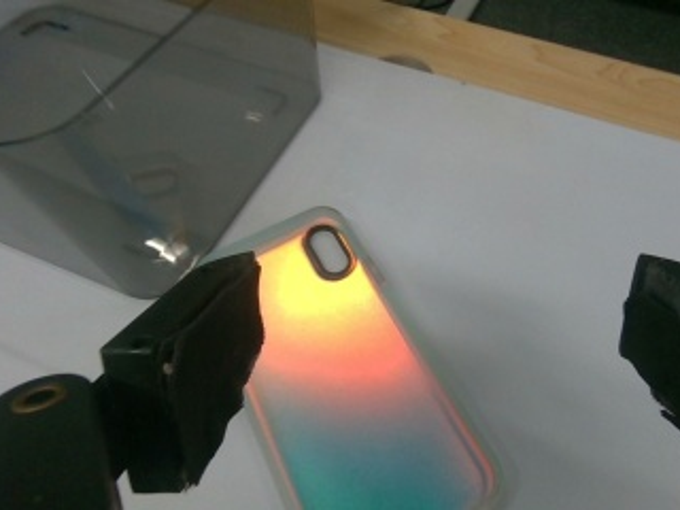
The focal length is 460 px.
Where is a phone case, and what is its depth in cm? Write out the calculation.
Position in the image: (364, 372)
Endpoints: (262, 433), (411, 343)
Size in the image = sqrt((411 - 262)^2 + (433 - 343)^2) = 174 px
Real size ≈ 6.9 cm
Depth = focal length * real size / size in the image = 460 * 6.9 / 174 = 18.2 cm
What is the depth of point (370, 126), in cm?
26.9
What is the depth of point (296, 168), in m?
0.25
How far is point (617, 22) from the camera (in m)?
1.41
